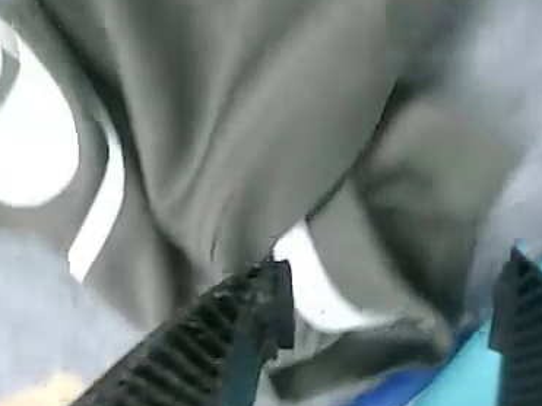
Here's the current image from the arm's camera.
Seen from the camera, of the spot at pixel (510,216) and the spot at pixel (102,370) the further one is the spot at pixel (102,370).
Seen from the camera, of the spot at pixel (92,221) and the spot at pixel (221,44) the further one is the spot at pixel (92,221).
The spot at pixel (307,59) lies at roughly 7 inches from the camera.
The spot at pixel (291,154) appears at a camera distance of 8 inches.
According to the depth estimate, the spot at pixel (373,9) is 7 inches from the camera.
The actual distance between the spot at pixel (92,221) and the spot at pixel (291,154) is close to 3 inches.
